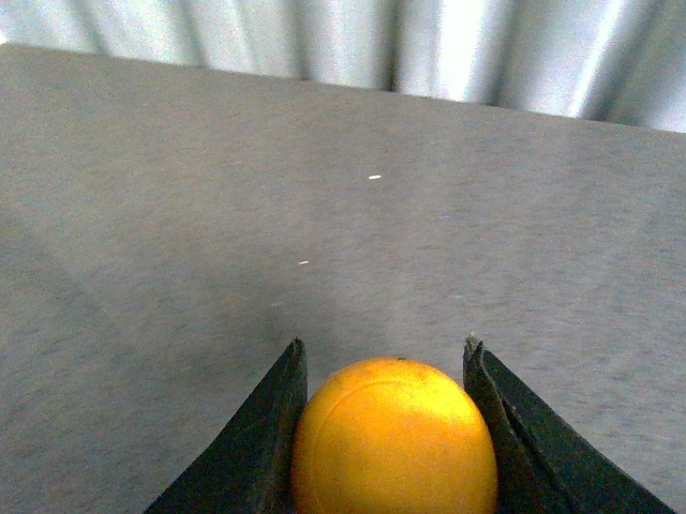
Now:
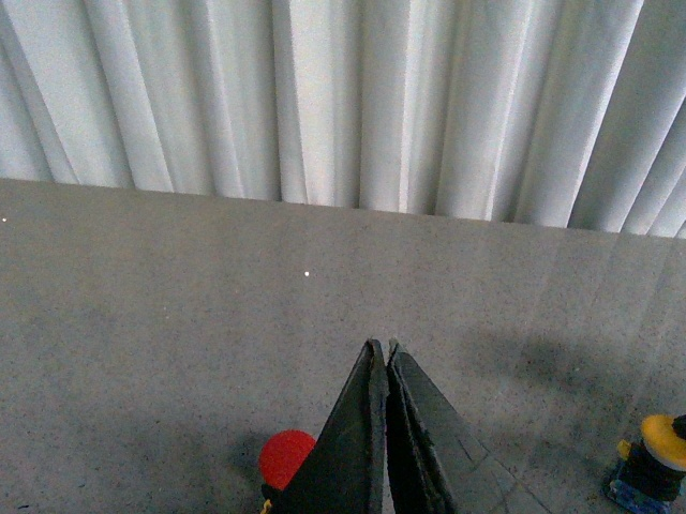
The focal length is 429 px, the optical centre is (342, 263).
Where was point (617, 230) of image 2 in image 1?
out of view
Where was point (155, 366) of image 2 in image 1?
[248, 361]
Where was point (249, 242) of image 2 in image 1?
[358, 156]
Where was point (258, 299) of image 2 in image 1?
[380, 254]
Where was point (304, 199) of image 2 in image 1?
[431, 89]
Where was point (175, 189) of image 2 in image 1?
[254, 68]
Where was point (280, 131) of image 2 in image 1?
out of view
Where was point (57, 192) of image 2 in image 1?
[113, 70]
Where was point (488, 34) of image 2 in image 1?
out of view
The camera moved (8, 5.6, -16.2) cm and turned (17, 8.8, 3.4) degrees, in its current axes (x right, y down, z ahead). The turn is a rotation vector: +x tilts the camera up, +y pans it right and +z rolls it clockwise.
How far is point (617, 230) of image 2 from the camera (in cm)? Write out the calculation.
In image 1: out of view, so can't triangulate
Estimated depth: about 67.9 cm
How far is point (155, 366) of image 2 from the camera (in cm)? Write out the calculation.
In image 1: (248, 361)
Lens distortion: small
Without the rotation = (248, 361) rotated by (-17, -8.8, -3.4) degrees = (169, 528)
Parallax in y = 528 - 366 = 162 px
Pixels from centre = 528 - 263 = 265 px
Depth = (focal length * move down - pixels from centre * move ahead) / parallax = (429 * 5.6 - 265 * (-16.2)) / 162 = (2402.4 - (-4293)) / 162 = 6695.4 / 162 = 41.3 cm
